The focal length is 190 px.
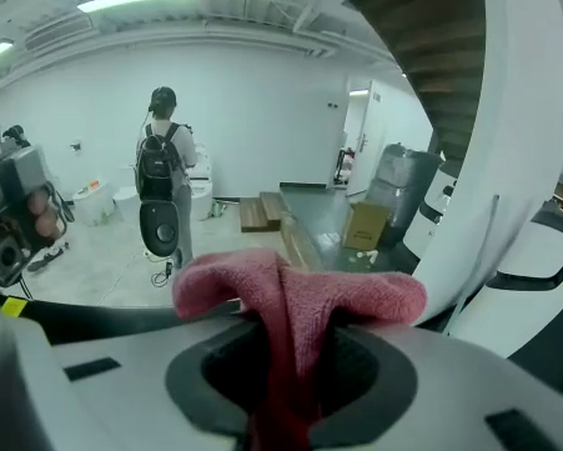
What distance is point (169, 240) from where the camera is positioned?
1.482m

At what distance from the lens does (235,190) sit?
3179mm

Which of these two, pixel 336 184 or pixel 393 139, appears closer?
pixel 393 139

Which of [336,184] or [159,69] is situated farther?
[336,184]

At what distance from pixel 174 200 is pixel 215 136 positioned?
1.671m

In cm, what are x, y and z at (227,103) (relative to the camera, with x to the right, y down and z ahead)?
(-82.4, -181.4, 245.3)

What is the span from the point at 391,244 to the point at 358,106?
8.521 ft

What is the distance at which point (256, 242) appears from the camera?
2.364m

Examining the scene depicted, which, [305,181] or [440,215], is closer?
[440,215]

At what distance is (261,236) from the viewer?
8.128 ft

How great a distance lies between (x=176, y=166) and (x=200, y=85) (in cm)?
182.1

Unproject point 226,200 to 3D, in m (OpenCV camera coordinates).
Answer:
(-0.965, -0.432, 3.226)

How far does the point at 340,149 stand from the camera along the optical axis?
320.1 centimetres

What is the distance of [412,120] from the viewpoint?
2.785m

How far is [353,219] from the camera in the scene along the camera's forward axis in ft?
5.714

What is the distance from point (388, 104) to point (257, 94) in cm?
225.9

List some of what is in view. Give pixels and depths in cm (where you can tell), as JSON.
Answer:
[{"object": "backpack", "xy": [160, 180], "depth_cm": 128.9}, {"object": "cloth", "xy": [296, 286]}]

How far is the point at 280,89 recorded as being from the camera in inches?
98.04
